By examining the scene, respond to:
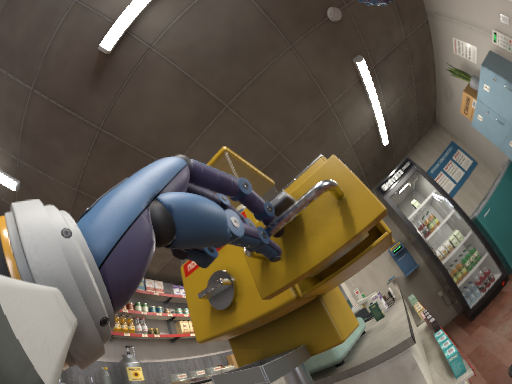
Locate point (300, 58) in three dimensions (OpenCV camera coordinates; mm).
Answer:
(293, -880, 1094)

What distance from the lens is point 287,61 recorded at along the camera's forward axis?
1.082 m

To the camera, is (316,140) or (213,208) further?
(316,140)

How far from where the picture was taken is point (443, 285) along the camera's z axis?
4.466 ft

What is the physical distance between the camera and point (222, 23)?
2.645ft

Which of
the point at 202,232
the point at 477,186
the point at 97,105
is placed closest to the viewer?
the point at 202,232

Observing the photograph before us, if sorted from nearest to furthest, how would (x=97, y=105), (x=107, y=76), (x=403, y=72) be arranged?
(x=107, y=76), (x=97, y=105), (x=403, y=72)

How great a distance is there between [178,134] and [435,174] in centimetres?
315.8

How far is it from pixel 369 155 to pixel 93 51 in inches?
104.25

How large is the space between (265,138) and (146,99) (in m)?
0.871

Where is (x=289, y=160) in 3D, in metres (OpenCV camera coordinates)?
(0.287, -0.270, 1.683)

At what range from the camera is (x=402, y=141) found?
2147 millimetres

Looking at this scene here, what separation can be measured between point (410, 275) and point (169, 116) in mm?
3016

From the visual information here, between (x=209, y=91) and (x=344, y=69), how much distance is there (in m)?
1.023

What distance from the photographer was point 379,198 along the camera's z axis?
7.028 ft

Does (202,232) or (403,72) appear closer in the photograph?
(202,232)

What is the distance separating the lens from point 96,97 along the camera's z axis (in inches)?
31.44

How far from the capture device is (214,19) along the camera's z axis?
77.6cm

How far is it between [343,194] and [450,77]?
2.888 m

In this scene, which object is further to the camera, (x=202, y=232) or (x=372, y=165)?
(x=372, y=165)

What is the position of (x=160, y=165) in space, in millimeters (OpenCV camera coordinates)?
(-53, -15, 102)

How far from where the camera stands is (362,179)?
2.354 m

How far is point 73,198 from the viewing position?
1119 mm
